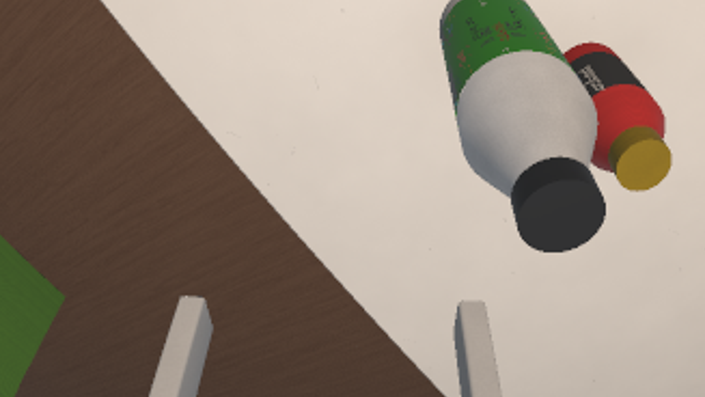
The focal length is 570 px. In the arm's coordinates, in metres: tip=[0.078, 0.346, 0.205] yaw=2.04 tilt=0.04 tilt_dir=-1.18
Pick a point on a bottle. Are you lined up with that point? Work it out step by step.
Bottle: pixel (522, 115)
Spot straight below the gripper: (367, 28)
Offset right in the picture ≈ 0.062 m
Offset up in the picture ≈ 0.020 m (as if seen from straight overhead; perspective puts the point's pixel below the landing spot)
Picture right, in the arm's axes = (cos(yaw), sin(yaw)) = (cos(2.04), sin(2.04)) = (-0.452, 0.892)
Picture up, in the arm's axes = (-sin(yaw), cos(yaw)) = (-0.892, -0.452)
Move = offset right × picture right + offset up × picture up = 0.062 × (-0.452, 0.892) + 0.020 × (-0.892, -0.452) = (-0.046, 0.046) m
New position = tip + move = (0.078, 0.346) + (-0.046, 0.046) = (0.032, 0.392) m
Distance to move = √((-0.046)² + 0.046²) = 0.065 m
Lined up (within 0.02 m)? 0.065 ≥ 0.02, so no
